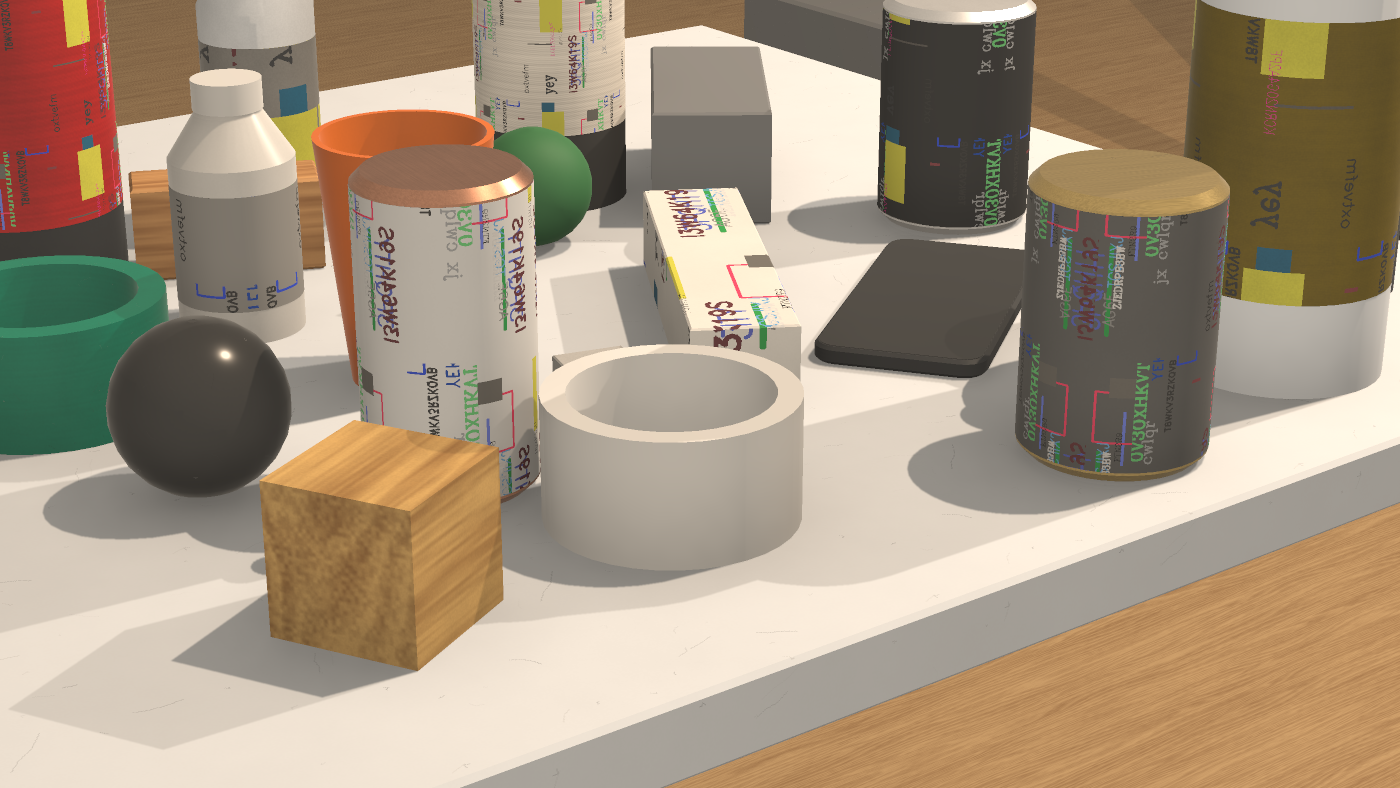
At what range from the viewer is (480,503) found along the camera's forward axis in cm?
79.7

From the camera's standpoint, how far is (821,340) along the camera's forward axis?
1031mm

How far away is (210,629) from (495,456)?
110 millimetres

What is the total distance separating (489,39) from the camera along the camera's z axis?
47.25 inches

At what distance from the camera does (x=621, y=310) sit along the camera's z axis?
3.575 ft

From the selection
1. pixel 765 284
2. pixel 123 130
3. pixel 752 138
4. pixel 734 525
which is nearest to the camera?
pixel 734 525

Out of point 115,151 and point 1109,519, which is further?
point 115,151

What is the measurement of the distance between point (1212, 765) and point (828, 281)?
3.446ft

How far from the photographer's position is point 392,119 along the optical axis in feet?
3.313

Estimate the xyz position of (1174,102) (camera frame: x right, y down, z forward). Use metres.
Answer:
(0.780, -0.479, 4.013)

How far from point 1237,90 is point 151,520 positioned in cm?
44.7

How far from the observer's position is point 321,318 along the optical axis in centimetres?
108.0

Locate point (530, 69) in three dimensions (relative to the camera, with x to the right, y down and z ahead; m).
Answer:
(-0.083, -0.159, 1.194)

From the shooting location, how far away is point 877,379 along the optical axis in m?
1.012

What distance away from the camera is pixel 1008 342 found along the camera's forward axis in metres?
1.052

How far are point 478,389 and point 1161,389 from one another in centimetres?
25.0

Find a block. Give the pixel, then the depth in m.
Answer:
(383, 543), 0.764 m

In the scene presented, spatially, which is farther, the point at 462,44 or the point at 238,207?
the point at 462,44
